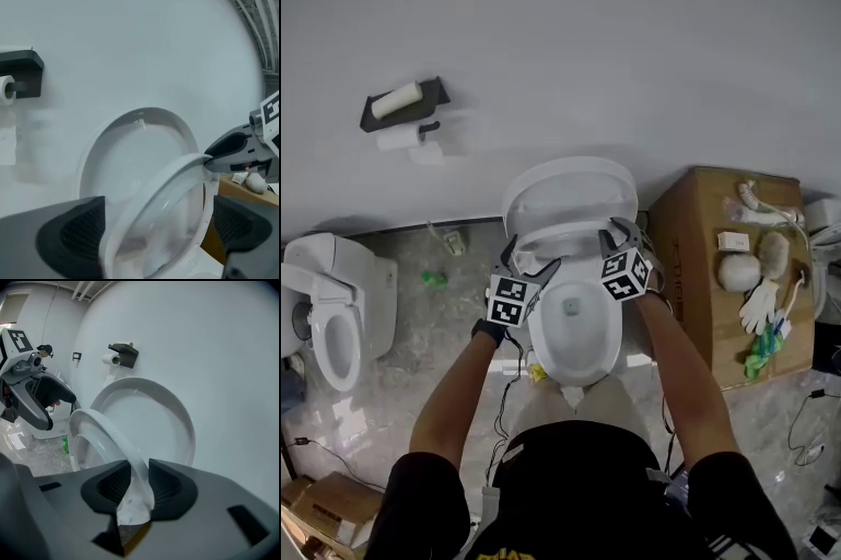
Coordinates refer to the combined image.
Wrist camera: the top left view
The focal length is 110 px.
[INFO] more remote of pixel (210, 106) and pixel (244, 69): Pixel (244, 69).
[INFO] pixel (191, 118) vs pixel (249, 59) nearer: Pixel (191, 118).
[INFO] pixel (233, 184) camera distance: 42.3 cm.
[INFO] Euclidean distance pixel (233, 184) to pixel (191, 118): 41.7 cm.
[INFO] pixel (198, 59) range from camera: 48.2 cm.
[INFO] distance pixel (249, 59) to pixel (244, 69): 41.7 cm.
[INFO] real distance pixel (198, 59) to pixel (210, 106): 29.1 cm.
